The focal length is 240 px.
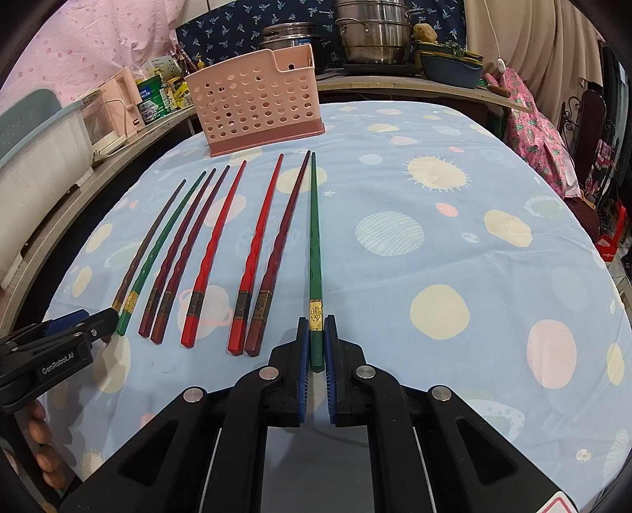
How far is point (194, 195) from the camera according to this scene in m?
0.259

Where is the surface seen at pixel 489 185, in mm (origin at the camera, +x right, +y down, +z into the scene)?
(174, -81, 193)

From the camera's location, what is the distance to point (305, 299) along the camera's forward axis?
0.474 feet

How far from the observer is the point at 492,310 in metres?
0.116

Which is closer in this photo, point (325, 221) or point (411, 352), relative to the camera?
point (411, 352)

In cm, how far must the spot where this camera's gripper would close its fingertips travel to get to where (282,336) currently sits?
2.1

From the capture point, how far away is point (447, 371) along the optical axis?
0.332ft

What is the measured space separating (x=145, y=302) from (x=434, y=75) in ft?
3.086

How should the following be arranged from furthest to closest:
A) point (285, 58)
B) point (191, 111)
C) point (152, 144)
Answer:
1. point (191, 111)
2. point (152, 144)
3. point (285, 58)

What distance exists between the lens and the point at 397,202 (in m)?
0.190

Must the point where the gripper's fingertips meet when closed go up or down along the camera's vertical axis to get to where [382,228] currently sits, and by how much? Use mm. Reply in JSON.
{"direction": "up", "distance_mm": 63}

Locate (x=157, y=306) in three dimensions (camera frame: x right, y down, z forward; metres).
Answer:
(-0.123, 0.031, 0.158)

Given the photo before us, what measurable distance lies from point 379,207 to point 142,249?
235mm

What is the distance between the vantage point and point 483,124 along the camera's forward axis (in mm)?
620

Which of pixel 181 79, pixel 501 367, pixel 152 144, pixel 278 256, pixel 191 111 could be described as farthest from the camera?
pixel 181 79

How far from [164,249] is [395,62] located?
0.914 m

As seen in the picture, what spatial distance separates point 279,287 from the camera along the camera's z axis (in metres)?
0.153

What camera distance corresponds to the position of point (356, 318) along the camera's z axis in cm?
13.1

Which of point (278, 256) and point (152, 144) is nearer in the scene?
point (278, 256)

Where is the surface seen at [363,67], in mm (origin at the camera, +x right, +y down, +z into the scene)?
(159, -678, 626)

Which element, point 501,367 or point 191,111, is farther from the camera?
point 191,111

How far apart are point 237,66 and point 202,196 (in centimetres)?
18.9

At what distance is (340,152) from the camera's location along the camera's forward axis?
26.4 cm

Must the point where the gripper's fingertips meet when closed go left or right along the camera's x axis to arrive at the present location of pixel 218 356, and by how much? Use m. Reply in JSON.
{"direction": "left", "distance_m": 0.058}

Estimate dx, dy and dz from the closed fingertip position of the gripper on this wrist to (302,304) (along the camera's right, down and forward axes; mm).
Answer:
(-10, -13, 13)

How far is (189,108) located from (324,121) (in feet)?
1.562

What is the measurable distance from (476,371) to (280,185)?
8.87 inches
